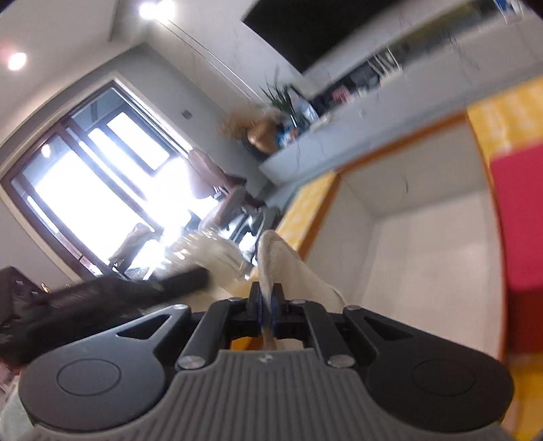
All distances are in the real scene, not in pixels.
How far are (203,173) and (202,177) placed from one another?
53 mm

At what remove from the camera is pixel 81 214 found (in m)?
1.92

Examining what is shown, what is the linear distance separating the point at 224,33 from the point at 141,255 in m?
2.08

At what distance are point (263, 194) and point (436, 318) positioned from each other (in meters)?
2.48

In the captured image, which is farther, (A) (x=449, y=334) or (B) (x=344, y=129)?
(B) (x=344, y=129)

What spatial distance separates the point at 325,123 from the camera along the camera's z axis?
174.3 cm

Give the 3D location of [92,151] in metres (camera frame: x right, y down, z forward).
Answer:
(-1.766, -0.773, 2.014)

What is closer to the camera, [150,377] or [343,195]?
[150,377]

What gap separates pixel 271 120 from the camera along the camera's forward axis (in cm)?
220.3

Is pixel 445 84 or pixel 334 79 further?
pixel 334 79

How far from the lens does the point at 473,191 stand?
0.23 m

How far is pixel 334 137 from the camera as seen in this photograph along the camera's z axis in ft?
5.89

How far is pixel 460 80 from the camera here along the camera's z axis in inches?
37.41

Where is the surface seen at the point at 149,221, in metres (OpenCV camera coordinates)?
(-1.070, -0.066, 2.111)

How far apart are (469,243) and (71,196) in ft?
8.90

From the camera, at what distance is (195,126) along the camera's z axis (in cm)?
232.6

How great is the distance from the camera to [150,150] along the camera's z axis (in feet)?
9.24

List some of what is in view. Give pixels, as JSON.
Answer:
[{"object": "cushion", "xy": [288, 265]}, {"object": "red block", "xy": [519, 217]}]
